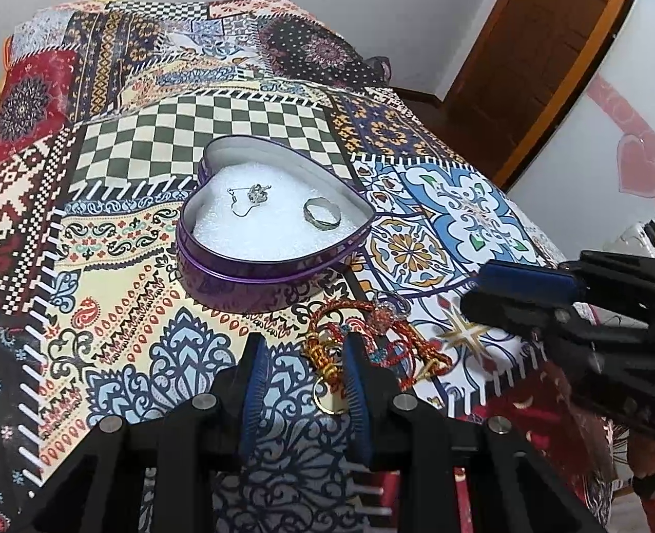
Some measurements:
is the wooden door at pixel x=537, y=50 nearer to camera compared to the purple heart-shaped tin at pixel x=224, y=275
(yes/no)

No.

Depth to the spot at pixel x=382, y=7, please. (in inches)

The depth is 48.0 in.

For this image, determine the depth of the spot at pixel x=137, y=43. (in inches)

About 13.6 in from the camera.

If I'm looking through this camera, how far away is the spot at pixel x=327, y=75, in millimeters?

The spot at pixel x=327, y=75 sits about 526 mm away.

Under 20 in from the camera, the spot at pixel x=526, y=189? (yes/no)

No.

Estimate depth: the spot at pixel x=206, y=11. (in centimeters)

It's roughly 49.7 cm from the lens.

